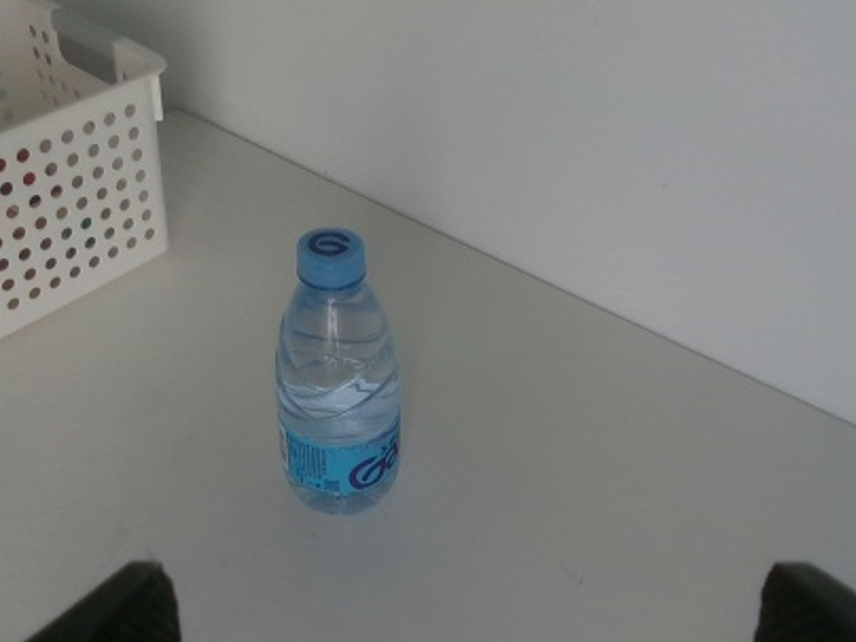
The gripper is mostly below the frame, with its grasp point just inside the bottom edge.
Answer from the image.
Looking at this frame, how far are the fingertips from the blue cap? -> 34.9 centimetres
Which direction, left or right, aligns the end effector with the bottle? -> left
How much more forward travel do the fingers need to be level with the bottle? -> 33.7 centimetres
